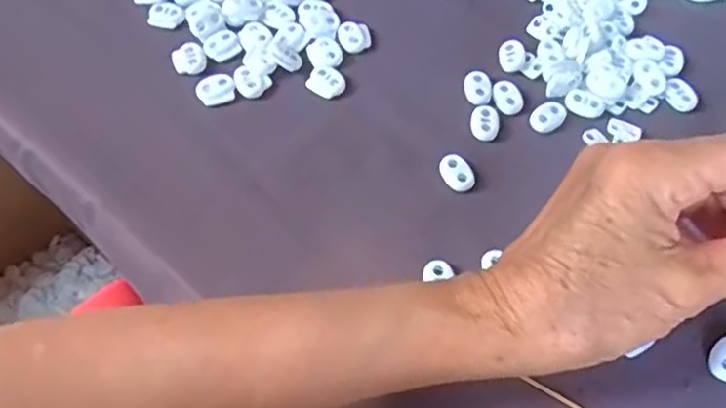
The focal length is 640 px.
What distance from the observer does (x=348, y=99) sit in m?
0.377

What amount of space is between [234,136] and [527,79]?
175 millimetres

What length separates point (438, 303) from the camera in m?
0.236

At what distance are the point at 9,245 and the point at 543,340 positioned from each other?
0.809 m

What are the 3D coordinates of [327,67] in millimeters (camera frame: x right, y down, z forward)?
(-21, -81, 385)

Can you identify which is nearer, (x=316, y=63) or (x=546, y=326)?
(x=546, y=326)

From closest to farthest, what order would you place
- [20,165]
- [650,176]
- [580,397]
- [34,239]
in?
1. [650,176]
2. [580,397]
3. [20,165]
4. [34,239]

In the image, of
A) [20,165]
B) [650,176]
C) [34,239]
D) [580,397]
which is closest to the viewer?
[650,176]

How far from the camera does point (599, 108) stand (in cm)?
37.0

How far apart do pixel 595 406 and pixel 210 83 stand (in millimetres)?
268

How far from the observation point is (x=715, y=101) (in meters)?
0.381

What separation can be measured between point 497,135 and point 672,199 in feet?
0.488

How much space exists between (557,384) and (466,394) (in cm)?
4.3

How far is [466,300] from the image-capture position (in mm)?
236

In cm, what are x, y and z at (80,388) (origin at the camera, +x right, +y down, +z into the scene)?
(-10.2, 6.7, 23.3)

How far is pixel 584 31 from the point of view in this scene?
390 millimetres

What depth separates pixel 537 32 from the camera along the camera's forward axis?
1.310 feet

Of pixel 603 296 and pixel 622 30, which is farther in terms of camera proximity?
pixel 622 30

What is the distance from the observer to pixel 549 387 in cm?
29.6

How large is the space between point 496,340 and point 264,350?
0.084 metres

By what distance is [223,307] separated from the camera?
0.251 m

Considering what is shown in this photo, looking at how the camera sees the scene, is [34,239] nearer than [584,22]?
No

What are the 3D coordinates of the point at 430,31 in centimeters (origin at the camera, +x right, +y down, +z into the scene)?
(4.3, -10.8, 40.6)
